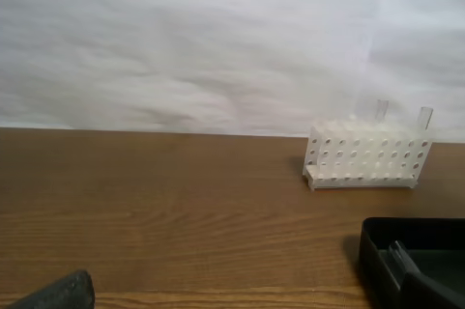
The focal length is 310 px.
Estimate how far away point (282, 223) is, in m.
0.40
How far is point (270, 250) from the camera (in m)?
0.36
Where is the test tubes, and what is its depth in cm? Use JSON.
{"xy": [381, 109], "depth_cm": 63.6}
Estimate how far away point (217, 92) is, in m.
0.59
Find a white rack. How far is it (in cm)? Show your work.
Location: (365, 154)
Opposite edges: (306, 151), (429, 147)
Span in pixels = √((429 − 306)² + (151 − 147)²) = 123 px
Physical span ≈ 18.4 cm
Depth = focal length × physical span ÷ span in pixels = 310 × 18.4 ÷ 123 = 46.4 cm
